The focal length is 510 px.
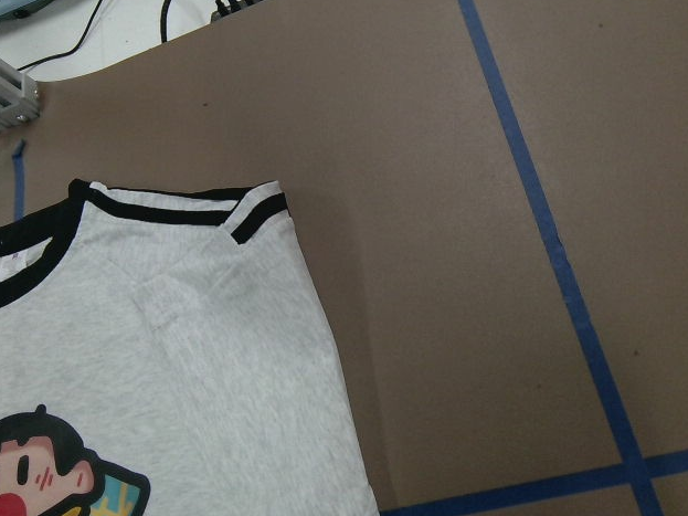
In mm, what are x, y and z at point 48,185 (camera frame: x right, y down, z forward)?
(-254, -63, 440)

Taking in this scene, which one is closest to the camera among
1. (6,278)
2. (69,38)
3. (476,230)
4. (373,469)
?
(373,469)

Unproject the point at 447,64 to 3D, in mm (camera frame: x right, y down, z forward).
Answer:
(75, -139, 366)

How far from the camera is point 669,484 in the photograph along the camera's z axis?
0.850 ft

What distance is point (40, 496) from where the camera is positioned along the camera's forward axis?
1.164ft

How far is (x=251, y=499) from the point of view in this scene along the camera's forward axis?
0.31 m

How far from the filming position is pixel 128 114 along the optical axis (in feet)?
1.44

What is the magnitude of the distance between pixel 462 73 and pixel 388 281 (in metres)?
0.16

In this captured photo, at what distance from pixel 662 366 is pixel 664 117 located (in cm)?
15.2

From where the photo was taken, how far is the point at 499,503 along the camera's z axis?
27.8 centimetres

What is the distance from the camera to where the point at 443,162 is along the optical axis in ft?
1.13

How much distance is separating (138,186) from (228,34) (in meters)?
0.15

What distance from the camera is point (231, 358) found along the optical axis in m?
0.34

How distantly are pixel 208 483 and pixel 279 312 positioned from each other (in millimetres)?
117

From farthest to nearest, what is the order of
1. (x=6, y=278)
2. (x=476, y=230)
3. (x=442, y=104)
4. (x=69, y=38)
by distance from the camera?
1. (x=69, y=38)
2. (x=6, y=278)
3. (x=442, y=104)
4. (x=476, y=230)

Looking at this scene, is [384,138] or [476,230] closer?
[476,230]

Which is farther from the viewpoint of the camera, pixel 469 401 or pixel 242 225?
pixel 242 225

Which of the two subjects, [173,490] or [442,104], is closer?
[173,490]

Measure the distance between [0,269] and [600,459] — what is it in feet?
1.50

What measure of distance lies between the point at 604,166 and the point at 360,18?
21.5cm

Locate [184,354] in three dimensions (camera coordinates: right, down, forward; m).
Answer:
(-0.109, 0.066, 0.351)

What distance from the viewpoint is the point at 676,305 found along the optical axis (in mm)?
282

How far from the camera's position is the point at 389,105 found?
37.0 cm
